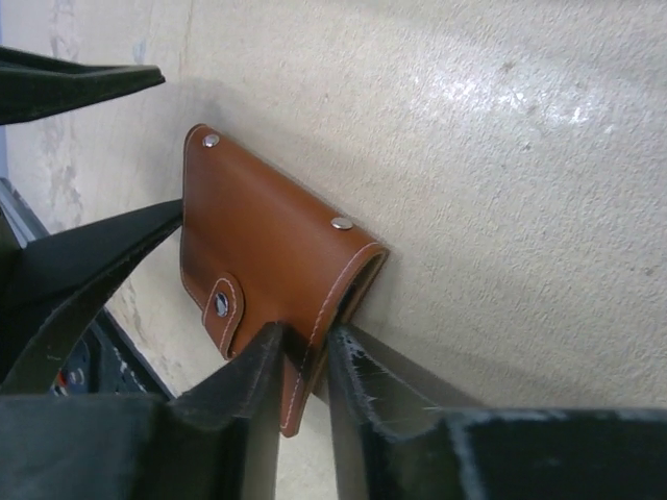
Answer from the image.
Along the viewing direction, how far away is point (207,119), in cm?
Around 20.4 centimetres.

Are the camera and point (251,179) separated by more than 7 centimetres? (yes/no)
yes

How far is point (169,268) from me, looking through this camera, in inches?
9.7 inches from the camera.

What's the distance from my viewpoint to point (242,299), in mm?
It's about 172 millimetres away.

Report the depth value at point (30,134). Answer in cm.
41.7 centimetres or so.

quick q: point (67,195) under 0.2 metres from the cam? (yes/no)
no

